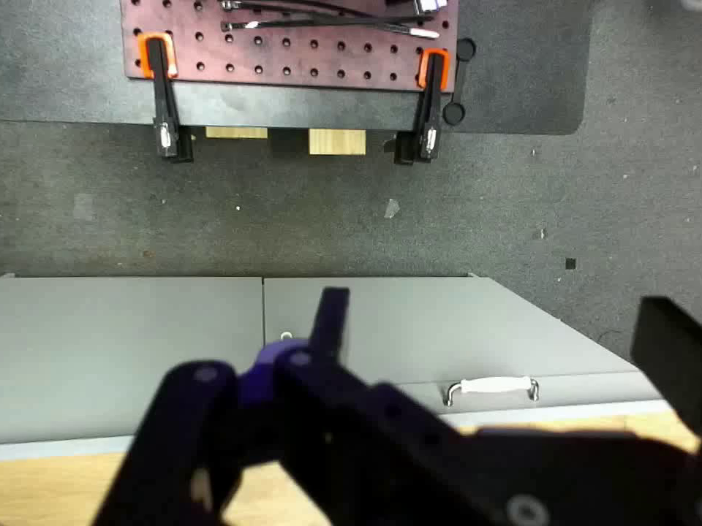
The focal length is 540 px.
From this vantage point, how far off is the spot at (608, 166), in m? No need to be exact.
Answer: 1.27 meters
Depth reading at the spot at (131, 469), in m? No need to be exact.
Answer: 0.09 meters
What's the distance to the spot at (496, 256) from the camera position, in m? No need to be exact.
Answer: 1.27 meters
Range to the spot at (118, 111), in m? No need to be exact.
Answer: 0.40 meters
